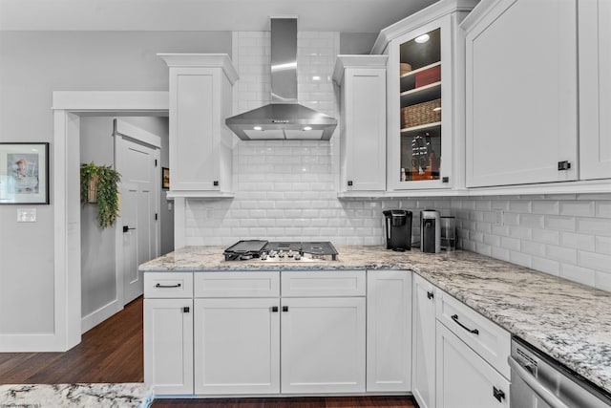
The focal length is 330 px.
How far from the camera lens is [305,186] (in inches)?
112

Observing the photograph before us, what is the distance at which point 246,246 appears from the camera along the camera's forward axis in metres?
2.38

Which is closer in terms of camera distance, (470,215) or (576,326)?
(576,326)

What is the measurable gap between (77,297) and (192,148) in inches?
71.1

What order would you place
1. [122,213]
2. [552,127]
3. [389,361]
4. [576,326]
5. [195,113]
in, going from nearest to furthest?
[576,326] < [552,127] < [389,361] < [195,113] < [122,213]

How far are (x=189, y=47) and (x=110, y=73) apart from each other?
2.35ft

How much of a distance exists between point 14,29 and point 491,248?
4179 mm

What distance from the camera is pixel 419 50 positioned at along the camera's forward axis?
221 centimetres

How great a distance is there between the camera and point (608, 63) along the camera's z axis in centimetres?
105

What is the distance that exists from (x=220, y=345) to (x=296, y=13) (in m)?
2.50

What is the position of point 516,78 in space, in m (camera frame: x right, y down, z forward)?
(0.97, -0.58, 1.51)

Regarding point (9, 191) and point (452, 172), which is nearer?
point (452, 172)

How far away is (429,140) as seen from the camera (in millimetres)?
2201

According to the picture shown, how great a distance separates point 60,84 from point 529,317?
3634 millimetres

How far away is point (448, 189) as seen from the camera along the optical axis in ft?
6.88

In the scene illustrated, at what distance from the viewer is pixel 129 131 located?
3.88 meters

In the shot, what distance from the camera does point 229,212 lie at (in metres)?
2.85

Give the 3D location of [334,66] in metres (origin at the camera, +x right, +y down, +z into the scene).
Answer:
(0.25, -1.17, 2.79)

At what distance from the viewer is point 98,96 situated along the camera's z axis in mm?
2805

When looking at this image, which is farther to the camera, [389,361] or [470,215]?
[470,215]

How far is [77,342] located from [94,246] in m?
0.92

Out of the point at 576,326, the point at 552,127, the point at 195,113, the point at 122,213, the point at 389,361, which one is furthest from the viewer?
the point at 122,213

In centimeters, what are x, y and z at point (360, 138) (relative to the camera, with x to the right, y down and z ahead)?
(41, -49, 245)
